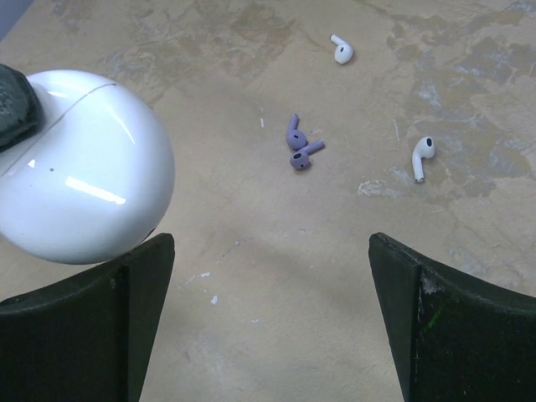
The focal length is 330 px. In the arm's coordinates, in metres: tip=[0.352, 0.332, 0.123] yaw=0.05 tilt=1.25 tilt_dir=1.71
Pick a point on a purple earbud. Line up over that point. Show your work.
Purple earbud: pixel (300, 158)
Spot straight below the gripper: (271, 240)
Offset right in the picture ≈ -0.003 m
Offset up in the picture ≈ 0.086 m
Picture right, in the arm's axes = (cos(yaw), sin(yaw)) = (cos(0.05), sin(0.05)) = (0.999, 0.050)
Picture up, in the arm's axes = (-sin(yaw), cos(yaw)) = (-0.050, 0.999)
Move = offset right × picture right + offset up × picture up = -0.003 × (0.999, 0.050) + 0.086 × (-0.050, 0.999) = (-0.007, 0.086) m
New position = tip + move = (0.352, 0.332) + (-0.007, 0.086) = (0.345, 0.418) m
Distance to move = √((-0.007)² + 0.086²) = 0.086 m
Lined up before moving (within 0.02 m)? 0.086 ≥ 0.02, so no
